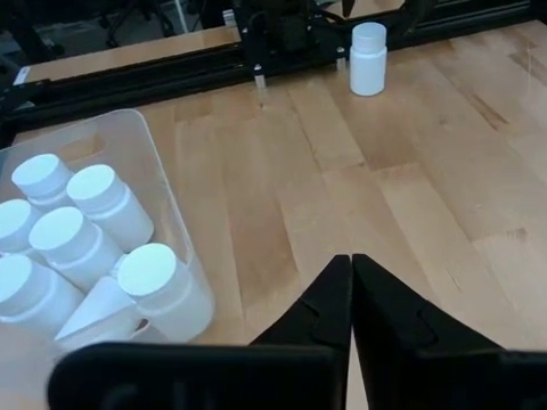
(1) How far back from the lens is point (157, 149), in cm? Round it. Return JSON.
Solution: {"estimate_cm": 42}
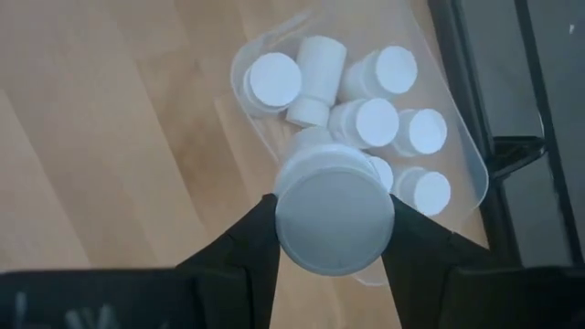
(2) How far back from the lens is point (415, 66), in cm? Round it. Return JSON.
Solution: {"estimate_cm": 22}
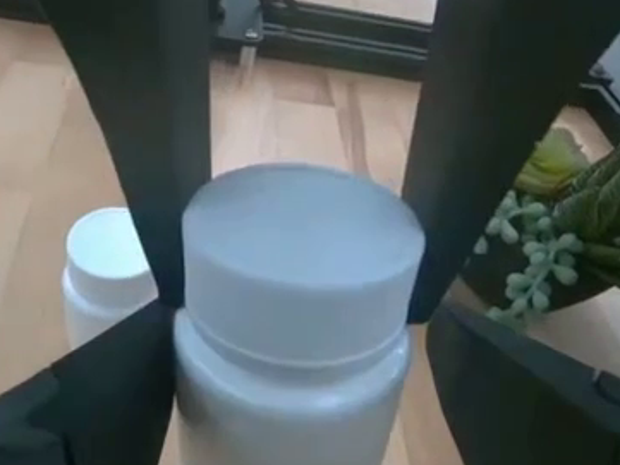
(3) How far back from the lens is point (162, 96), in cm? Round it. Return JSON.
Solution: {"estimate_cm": 8}
